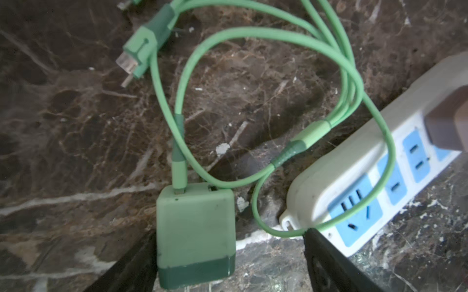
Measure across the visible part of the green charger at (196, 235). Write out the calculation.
True span ≈ 3.8 cm
Opposite edges: (156, 237), (235, 234)
Span in pixels = √((235 - 156)² + (237 - 234)²) = 79 px
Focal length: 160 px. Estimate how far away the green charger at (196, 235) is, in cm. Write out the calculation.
Depth = focal length · true span / span in pixels = 160 · 3.8 / 79 = 7.7 cm
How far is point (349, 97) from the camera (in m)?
0.11
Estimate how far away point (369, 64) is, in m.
0.13
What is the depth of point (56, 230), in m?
0.09
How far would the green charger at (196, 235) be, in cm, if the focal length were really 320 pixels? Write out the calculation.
Depth = focal length · true span / span in pixels = 320 · 3.8 / 79 = 15.4 cm
